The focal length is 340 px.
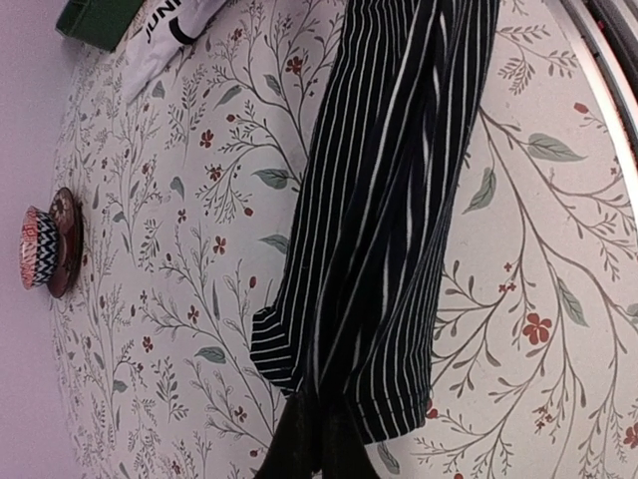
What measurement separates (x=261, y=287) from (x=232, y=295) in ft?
0.090

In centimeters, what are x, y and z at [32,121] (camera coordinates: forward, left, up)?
(45.2, 52.4, 20.9)

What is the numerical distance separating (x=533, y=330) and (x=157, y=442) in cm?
34.1

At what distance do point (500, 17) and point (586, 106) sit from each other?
0.077m

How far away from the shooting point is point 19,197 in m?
0.427

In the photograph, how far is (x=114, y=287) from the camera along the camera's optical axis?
0.323 meters

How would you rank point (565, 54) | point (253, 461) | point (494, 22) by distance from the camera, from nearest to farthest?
1. point (565, 54)
2. point (494, 22)
3. point (253, 461)

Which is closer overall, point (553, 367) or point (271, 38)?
point (553, 367)

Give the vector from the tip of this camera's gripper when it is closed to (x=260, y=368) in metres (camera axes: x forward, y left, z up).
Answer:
(0.126, 0.038, -0.040)

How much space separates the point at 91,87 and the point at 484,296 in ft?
1.978

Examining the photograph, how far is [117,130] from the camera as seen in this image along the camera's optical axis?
0.360 m

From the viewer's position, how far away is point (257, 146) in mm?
240

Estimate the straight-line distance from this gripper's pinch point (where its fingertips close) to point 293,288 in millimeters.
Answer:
114

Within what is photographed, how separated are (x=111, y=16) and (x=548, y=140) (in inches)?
21.93

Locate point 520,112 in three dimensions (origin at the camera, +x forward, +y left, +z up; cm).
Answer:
(15.6, -11.2, 6.7)

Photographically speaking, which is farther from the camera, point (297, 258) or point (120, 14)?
point (120, 14)

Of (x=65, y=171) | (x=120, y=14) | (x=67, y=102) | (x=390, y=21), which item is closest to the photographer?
(x=390, y=21)

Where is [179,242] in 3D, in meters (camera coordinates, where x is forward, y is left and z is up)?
(0.272, 0.115, -0.007)

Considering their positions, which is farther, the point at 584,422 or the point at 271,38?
the point at 271,38

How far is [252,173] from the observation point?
0.786ft

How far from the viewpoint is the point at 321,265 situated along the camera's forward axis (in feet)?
0.622

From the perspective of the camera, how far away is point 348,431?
70 mm

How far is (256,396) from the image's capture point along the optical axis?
0.219 m

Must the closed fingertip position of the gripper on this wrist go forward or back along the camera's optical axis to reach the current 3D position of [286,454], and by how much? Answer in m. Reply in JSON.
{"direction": "back", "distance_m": 0.032}

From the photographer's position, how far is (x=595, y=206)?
0.435ft

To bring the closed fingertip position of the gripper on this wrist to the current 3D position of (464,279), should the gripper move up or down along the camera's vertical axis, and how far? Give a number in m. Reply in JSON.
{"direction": "up", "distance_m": 0.028}

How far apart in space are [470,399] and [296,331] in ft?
0.355
